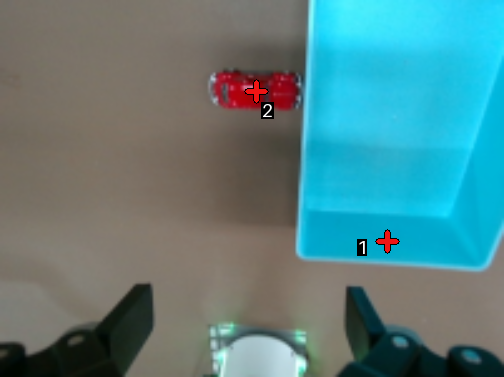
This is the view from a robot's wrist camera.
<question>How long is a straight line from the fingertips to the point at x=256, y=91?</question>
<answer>approximately 11.0 in</answer>
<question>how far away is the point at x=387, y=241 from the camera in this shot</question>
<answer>approximately 17.5 in</answer>
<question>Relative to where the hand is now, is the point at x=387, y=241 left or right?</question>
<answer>right</answer>
